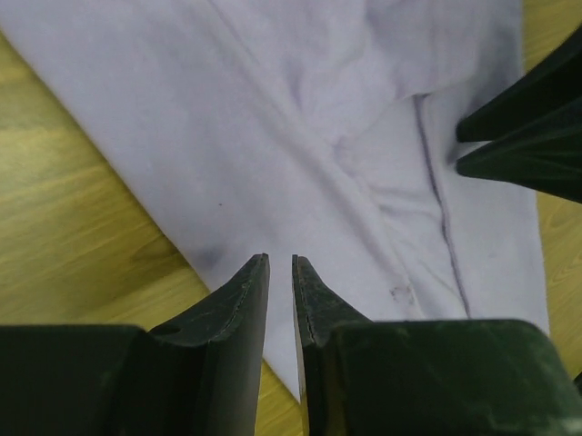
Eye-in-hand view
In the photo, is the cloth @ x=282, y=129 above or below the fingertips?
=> above
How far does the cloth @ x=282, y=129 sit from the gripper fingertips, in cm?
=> 6.7
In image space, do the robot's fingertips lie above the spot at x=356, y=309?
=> yes
